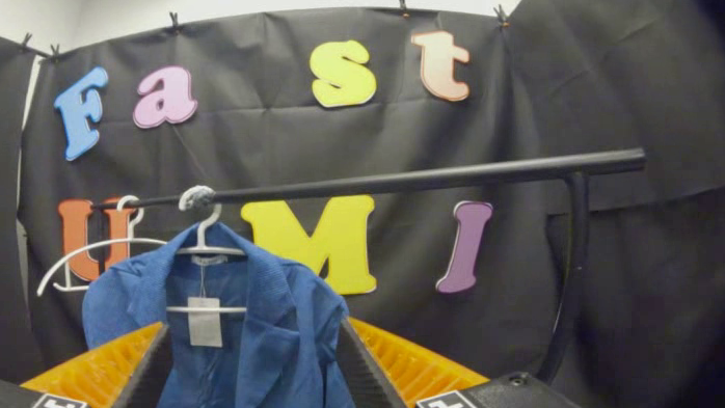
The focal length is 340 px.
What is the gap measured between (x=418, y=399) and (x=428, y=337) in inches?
36.57

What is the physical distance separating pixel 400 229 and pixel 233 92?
0.658 meters

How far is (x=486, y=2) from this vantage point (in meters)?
1.436

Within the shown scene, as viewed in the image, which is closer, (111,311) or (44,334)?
(111,311)

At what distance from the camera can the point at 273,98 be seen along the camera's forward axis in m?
0.898

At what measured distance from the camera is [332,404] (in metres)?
0.427

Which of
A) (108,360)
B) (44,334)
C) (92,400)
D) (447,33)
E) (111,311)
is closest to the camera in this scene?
(92,400)

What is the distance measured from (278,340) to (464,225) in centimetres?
69.6

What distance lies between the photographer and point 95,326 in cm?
31.0

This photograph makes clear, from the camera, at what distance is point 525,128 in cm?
107.5

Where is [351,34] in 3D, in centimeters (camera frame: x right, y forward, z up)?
(0.6, 97.4, 62.8)

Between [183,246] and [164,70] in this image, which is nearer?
[183,246]

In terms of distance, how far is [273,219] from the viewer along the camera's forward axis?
32.98 inches

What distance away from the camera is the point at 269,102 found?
0.895 meters

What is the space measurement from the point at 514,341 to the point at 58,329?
5.038 feet

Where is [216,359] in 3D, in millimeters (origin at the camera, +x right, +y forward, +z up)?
(-199, 413, -272)

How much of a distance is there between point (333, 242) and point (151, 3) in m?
1.687

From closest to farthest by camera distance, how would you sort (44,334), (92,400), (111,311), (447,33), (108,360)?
(92,400) → (108,360) → (111,311) → (44,334) → (447,33)

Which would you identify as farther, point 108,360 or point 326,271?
point 326,271

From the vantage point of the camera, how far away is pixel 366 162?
92.7 centimetres

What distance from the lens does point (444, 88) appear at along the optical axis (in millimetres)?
1008

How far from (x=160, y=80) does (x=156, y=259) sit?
2.580 feet

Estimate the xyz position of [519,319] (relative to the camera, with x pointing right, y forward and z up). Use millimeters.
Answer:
(577, 987, -429)
